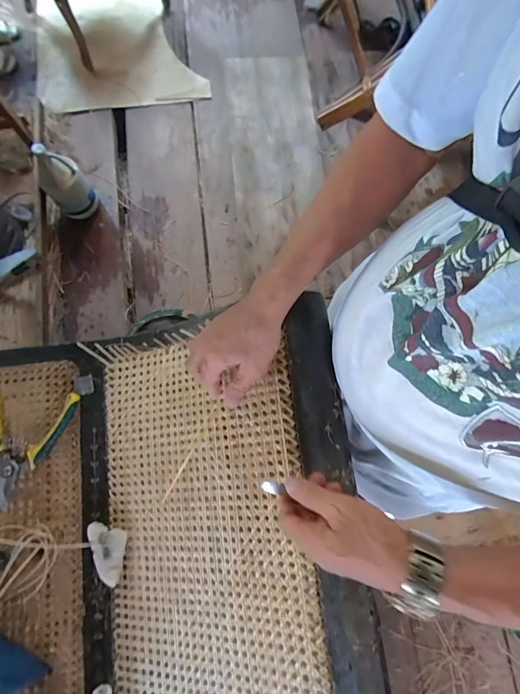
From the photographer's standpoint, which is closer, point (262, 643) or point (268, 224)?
point (262, 643)

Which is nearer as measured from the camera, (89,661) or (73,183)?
(89,661)

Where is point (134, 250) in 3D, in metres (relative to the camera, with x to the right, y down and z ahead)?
(-0.509, -0.388, 1.385)

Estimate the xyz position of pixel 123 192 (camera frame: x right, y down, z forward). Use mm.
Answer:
(-567, -638, 1416)

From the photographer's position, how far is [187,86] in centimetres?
146.1

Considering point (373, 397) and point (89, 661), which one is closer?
point (373, 397)

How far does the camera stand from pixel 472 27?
0.24m

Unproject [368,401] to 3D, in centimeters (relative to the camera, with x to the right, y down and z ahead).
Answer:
(10.1, 5.1, 32.4)

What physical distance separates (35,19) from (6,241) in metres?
1.18

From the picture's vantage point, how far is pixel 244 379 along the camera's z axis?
399mm

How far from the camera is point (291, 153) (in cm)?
141.6

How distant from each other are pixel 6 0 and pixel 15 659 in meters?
2.32

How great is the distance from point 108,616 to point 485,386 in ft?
1.85

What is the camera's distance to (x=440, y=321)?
0.826 ft

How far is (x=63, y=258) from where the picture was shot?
130.2cm

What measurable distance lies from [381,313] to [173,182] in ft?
4.60

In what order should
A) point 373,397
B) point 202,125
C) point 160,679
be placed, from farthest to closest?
point 202,125, point 160,679, point 373,397

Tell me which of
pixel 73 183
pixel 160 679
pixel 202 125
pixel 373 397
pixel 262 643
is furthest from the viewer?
pixel 202 125

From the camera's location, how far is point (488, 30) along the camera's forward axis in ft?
0.75

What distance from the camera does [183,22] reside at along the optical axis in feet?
5.06

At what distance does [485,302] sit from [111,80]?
203.4cm

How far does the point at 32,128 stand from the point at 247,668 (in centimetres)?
171.4

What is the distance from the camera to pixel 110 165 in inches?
57.82
